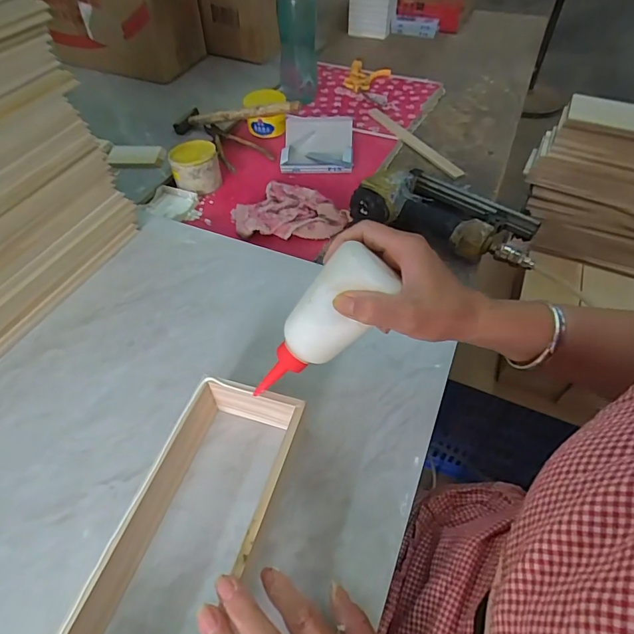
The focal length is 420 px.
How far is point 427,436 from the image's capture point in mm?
412

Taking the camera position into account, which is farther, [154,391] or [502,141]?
[502,141]

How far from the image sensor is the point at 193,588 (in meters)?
0.331

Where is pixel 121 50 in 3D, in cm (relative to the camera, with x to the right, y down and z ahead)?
(-45.0, -61.6, 96.8)

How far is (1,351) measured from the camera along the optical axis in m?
0.479

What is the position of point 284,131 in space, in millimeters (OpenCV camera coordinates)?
(-64, -359, 815)

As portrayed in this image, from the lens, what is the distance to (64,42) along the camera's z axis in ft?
3.220

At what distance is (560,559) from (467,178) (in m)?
0.648

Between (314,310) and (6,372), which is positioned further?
(6,372)

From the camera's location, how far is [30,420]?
0.428 metres

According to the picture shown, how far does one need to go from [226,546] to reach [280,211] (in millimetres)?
458

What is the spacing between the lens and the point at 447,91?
36.40 inches

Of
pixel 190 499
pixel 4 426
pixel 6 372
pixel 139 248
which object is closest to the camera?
pixel 190 499

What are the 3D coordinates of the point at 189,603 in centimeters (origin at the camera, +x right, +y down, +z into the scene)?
(-9.9, 22.1, 32.4)

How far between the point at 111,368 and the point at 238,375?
0.463 feet

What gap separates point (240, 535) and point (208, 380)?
13.5 centimetres

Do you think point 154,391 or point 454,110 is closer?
point 154,391

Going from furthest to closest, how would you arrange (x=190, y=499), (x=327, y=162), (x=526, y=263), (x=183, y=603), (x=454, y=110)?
(x=454, y=110) > (x=327, y=162) > (x=526, y=263) > (x=190, y=499) > (x=183, y=603)

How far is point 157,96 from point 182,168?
15.98 inches

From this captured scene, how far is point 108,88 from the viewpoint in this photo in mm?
943

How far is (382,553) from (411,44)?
1.339 metres

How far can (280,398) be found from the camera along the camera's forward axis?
377 millimetres

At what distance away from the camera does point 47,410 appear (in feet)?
1.421
